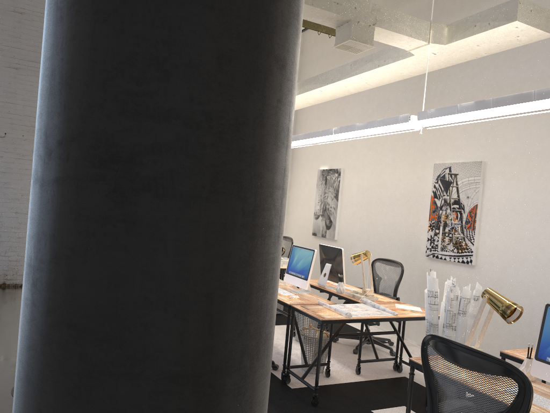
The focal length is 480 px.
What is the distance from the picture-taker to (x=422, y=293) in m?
6.11

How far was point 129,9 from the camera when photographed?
2.55 feet

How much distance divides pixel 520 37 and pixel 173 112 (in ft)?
12.5

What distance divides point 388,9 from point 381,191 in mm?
3502

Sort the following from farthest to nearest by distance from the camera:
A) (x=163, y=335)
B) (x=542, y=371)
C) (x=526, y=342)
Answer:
(x=526, y=342) > (x=542, y=371) > (x=163, y=335)

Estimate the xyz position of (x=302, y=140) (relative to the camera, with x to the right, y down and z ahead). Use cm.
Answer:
(34, -92, 595)

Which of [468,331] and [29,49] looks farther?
[29,49]

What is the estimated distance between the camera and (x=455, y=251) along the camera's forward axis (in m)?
5.63

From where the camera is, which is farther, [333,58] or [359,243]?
[333,58]

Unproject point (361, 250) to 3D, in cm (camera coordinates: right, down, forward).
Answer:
(132, 57, 732)

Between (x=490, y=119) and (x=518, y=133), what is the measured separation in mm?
1823

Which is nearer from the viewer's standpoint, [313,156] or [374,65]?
[374,65]

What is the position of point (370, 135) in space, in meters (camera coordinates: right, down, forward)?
(0.95, -0.78, 4.75)

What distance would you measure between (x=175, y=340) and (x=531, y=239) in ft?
16.1

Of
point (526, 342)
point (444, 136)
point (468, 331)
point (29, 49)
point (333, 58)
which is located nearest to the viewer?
point (468, 331)

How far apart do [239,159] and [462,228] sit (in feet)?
17.2

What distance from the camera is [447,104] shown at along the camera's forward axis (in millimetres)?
5972

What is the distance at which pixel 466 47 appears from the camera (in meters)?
4.03

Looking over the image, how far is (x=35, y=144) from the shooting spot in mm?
905

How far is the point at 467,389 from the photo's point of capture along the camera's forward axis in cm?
209

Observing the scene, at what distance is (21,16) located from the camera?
23.9 feet

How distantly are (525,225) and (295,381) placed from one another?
9.30ft

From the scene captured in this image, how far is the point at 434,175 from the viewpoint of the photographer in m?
6.01
